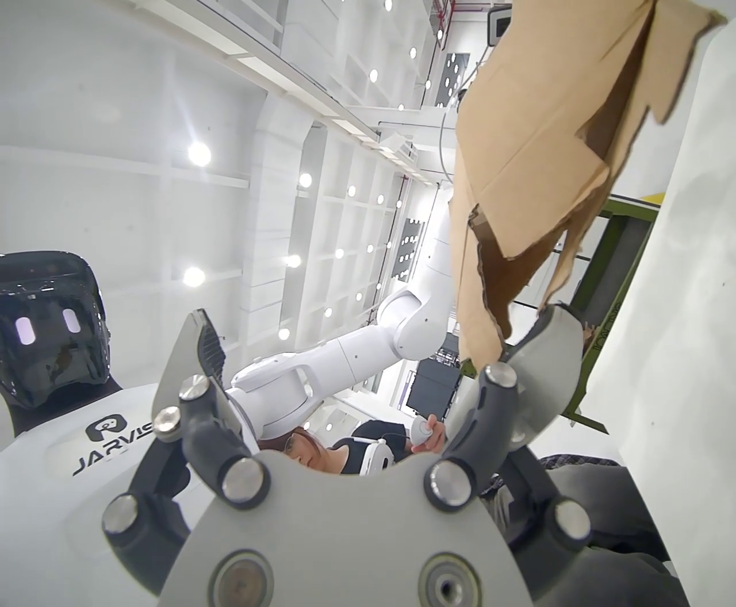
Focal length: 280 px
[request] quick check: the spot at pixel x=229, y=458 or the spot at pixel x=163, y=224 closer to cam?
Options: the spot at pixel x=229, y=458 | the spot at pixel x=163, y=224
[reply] the spot at pixel x=229, y=458
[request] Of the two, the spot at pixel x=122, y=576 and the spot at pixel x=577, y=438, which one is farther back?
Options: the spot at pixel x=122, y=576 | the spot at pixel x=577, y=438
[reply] the spot at pixel x=577, y=438
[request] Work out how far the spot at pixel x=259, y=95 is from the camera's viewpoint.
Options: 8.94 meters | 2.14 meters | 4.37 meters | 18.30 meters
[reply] 4.37 meters
